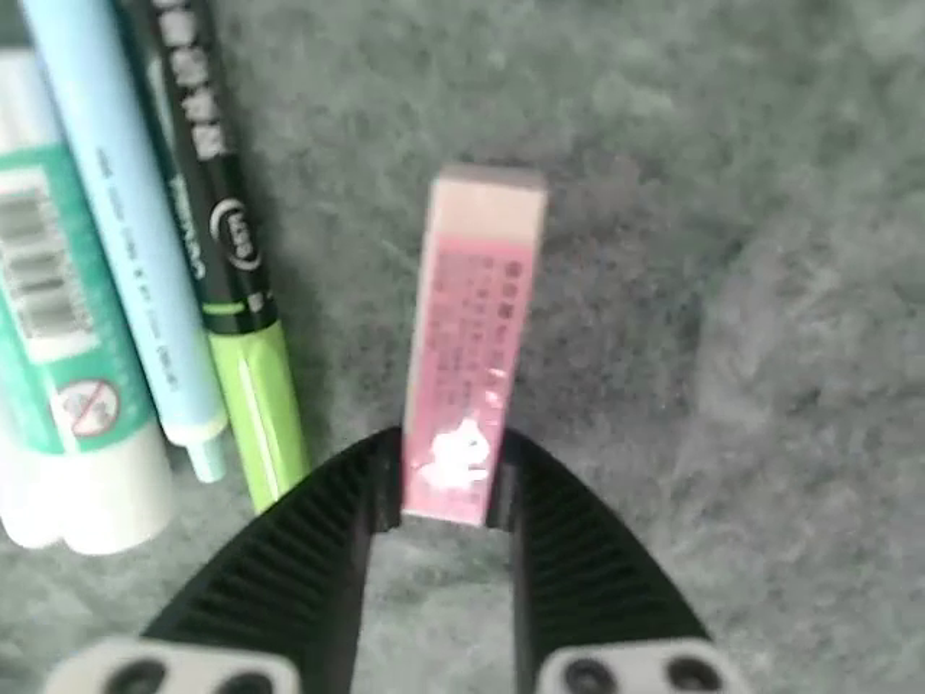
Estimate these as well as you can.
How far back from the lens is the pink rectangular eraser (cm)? 10.6
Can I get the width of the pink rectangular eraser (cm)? 1.8
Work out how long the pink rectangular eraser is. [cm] 6.4
